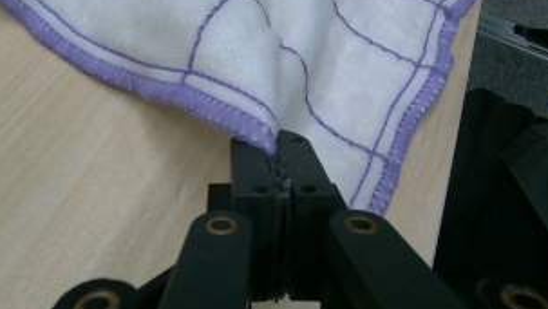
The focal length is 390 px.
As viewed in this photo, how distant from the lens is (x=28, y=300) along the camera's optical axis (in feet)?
0.320

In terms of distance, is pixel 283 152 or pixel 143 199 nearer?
pixel 283 152

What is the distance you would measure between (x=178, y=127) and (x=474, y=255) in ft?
0.646

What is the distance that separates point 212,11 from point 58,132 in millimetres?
63

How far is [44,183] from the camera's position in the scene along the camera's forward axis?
111 millimetres

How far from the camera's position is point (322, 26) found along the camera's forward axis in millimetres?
151

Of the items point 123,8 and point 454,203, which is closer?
point 123,8

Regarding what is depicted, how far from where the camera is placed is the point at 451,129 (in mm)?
158

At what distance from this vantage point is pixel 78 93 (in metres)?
0.126

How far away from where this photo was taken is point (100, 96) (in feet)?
0.419

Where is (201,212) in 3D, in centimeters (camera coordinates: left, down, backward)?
(2.2, 1.8, -11.9)

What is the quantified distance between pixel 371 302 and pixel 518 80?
1307 mm

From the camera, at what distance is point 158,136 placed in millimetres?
127

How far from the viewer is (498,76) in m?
1.142

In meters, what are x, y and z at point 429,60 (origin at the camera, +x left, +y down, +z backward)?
(-0.063, -0.039, -0.165)

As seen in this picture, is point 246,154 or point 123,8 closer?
point 246,154

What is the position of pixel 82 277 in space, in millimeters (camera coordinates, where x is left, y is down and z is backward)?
(52, 33, -103)

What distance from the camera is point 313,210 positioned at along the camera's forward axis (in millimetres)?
77

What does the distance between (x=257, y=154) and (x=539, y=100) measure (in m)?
1.281

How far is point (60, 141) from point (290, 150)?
75 millimetres

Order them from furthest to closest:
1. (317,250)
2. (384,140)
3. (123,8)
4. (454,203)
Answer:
(454,203) > (384,140) > (123,8) > (317,250)

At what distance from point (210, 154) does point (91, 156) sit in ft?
0.124

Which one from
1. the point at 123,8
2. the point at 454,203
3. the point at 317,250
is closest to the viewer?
the point at 317,250
